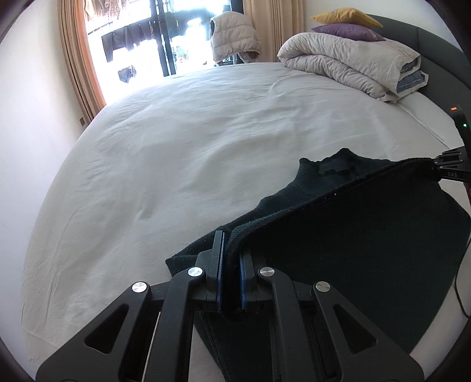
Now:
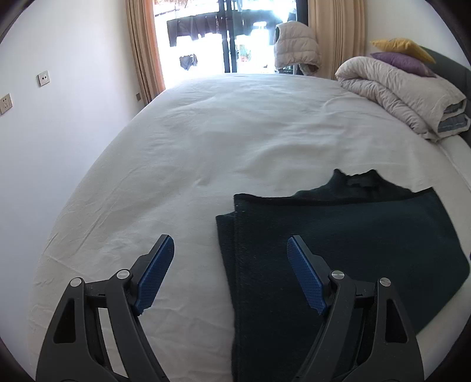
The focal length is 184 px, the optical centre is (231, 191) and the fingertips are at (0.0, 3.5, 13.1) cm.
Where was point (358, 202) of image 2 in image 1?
[338, 194]
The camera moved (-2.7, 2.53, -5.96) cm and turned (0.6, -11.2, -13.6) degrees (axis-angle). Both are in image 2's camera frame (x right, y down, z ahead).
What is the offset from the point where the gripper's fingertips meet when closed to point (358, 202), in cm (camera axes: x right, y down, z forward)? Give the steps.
Same point in image 1: (338, 194)
Lens distortion: too large to triangulate
Depth ≈ 24.3 cm
Right of the camera ≈ 20.3 cm
Down from the camera ≈ 1.7 cm
From the fingertips = (right, down, depth) - fingertips = (20.3, 1.7, 24.3) - (0.0, 3.5, 13.1) = (20.3, -1.8, 11.2) cm
Would the fingertips close on that exact spot? no
